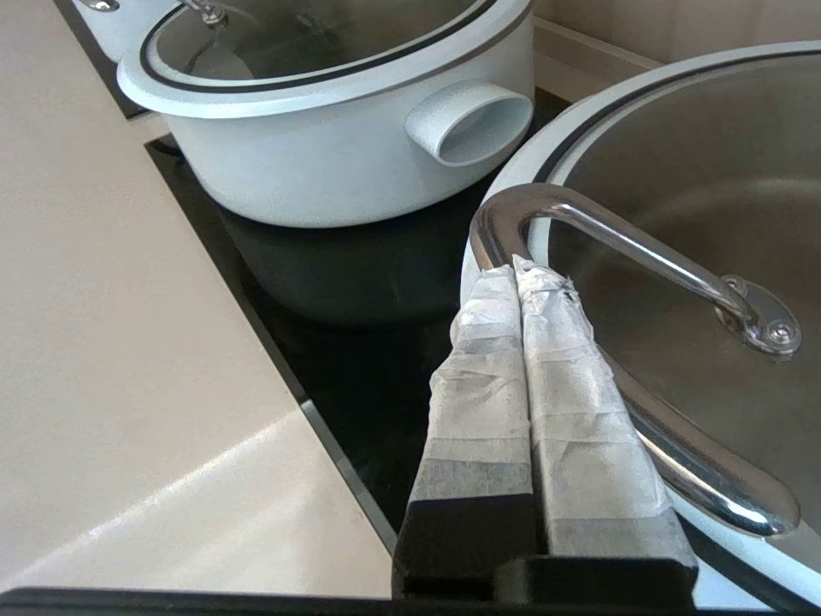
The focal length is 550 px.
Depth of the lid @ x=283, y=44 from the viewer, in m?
0.463 m
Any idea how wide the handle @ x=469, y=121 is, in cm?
5.1 cm
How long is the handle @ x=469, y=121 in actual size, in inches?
2.9 in
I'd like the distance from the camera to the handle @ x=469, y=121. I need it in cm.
34.8 cm
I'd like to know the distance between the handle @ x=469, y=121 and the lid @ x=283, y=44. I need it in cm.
22.1 cm
